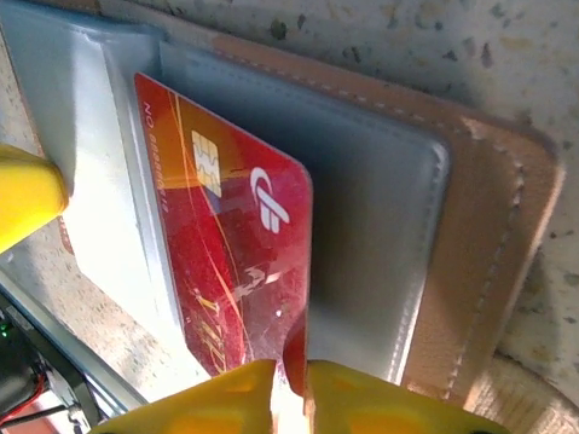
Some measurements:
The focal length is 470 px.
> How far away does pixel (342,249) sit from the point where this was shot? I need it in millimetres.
approx. 85mm
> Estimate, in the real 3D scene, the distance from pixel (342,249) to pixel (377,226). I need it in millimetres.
approx. 10mm
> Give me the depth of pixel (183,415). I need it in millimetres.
approx. 71mm
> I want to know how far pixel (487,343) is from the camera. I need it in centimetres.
approx. 8cm
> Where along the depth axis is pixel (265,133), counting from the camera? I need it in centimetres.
approx. 9cm
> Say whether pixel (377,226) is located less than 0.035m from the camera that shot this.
no
